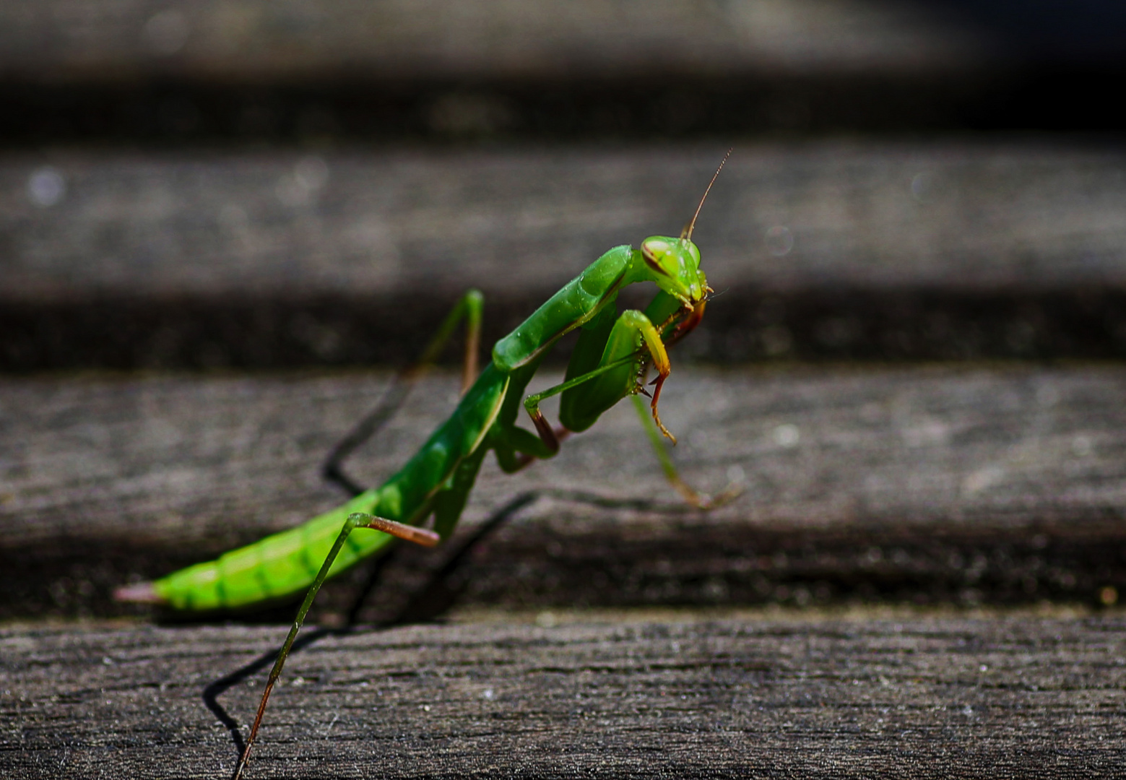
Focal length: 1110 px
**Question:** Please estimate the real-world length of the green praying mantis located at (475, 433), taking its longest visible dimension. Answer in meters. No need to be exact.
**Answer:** 0.06 m.

